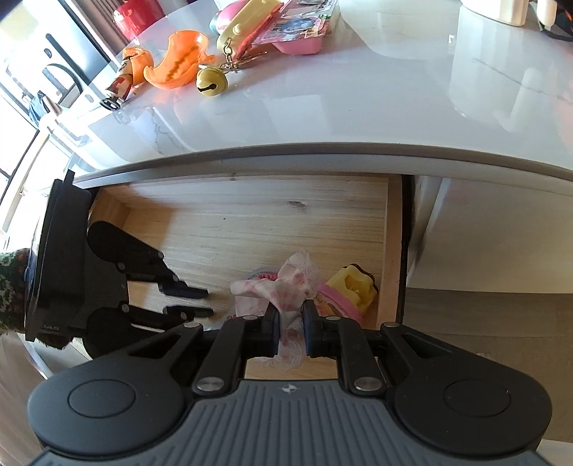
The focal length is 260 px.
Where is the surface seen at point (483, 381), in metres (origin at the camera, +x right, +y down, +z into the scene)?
(0.049, 0.034, 0.048)

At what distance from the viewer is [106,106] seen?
0.671 feet

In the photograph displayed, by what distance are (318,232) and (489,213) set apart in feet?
0.55

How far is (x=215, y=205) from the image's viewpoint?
0.32 m

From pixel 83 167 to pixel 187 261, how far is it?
0.17 metres

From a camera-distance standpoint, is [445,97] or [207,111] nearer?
[445,97]

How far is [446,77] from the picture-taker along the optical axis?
0.334ft

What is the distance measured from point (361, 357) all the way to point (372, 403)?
1.9cm

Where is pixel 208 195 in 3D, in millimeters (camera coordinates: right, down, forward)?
(-98, -60, 306)

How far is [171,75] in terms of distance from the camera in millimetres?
162

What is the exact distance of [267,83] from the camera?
134mm

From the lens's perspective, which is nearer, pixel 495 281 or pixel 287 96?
pixel 287 96

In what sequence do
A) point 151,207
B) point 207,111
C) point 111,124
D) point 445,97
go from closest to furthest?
point 445,97, point 207,111, point 111,124, point 151,207

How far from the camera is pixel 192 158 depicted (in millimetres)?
130

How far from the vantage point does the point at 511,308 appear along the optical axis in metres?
0.27

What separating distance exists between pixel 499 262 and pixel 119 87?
39.9 cm

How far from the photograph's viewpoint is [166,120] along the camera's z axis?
154mm
